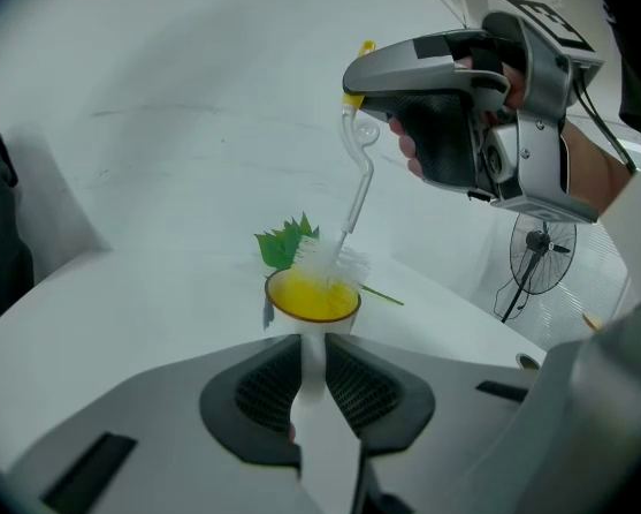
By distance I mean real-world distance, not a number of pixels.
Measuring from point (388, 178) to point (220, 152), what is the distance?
0.454 meters

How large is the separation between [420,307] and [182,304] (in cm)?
47.8

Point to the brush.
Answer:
(336,263)

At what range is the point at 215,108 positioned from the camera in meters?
0.251

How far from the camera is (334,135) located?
1.219 feet

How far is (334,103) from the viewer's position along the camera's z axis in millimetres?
336

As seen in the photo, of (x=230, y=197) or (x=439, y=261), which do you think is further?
(x=439, y=261)

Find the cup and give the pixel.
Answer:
[311,297]

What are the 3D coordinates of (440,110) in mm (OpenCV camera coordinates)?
(89, -107, 89)

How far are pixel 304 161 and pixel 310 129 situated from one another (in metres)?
0.078

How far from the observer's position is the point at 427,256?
2.371 feet

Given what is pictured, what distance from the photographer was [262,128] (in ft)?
1.007

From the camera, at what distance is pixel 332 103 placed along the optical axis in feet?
1.099

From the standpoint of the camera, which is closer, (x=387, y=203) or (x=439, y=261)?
(x=387, y=203)

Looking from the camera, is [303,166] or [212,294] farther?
[303,166]

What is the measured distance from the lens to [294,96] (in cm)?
29.9

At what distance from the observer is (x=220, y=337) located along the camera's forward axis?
8.74 inches

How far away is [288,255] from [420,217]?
544 millimetres

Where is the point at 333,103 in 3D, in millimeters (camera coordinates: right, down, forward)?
(34, -372, 336)
